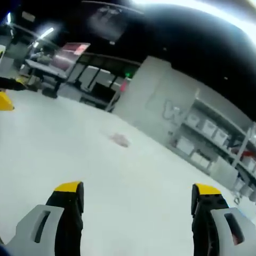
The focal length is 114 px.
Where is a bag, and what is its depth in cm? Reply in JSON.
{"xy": [120, 140], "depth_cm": 46.0}
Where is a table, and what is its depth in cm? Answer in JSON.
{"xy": [90, 176], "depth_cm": 18.9}
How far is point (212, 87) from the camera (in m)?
2.479
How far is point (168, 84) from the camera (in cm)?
287.7
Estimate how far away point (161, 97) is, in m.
2.934
